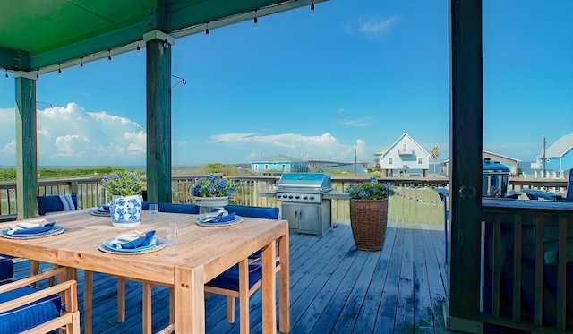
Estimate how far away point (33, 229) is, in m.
1.411
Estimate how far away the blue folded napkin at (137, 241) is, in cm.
114.2
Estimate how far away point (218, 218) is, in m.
1.680
